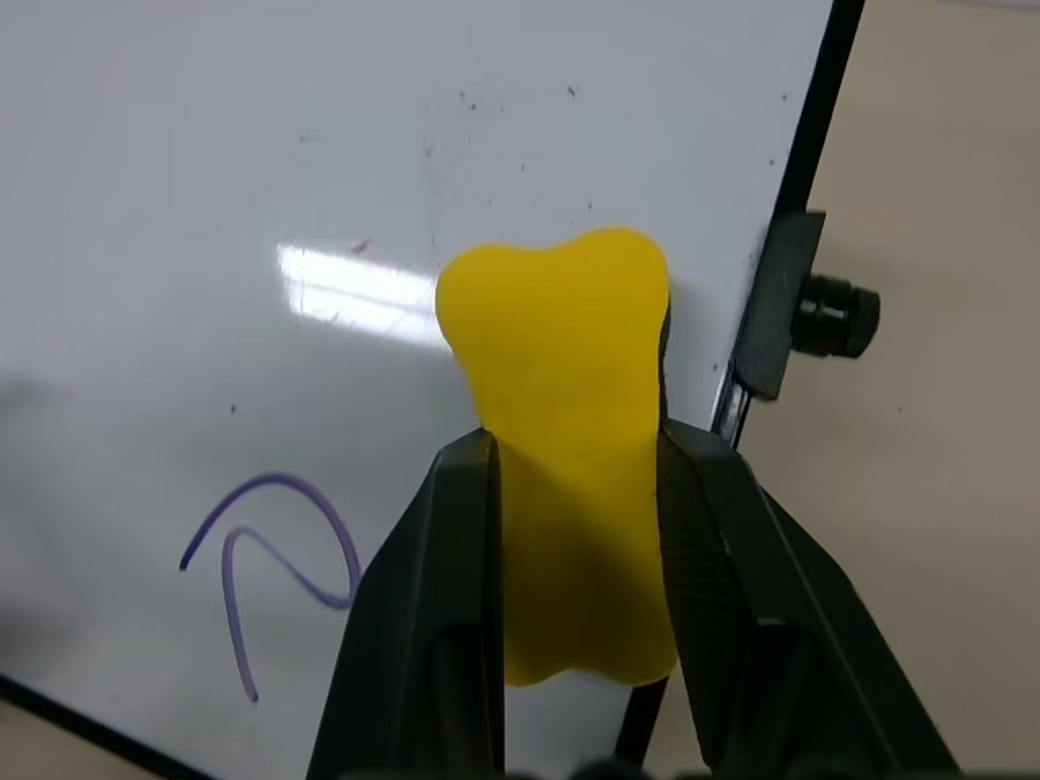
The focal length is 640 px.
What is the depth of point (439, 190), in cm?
12.4
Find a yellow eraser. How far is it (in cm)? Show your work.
Position in the image: (561, 374)
Opposite edges: (552, 247), (560, 671)
Size in pixels = sqrt((560 - 552)^2 + (671 - 247)^2) = 424 px
Physical size: about 6.4 cm
Distance = focal length * physical size / size in pixels = 640 * 6.4 / 424 = 9.7 cm
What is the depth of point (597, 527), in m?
0.095
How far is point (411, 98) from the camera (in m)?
0.127
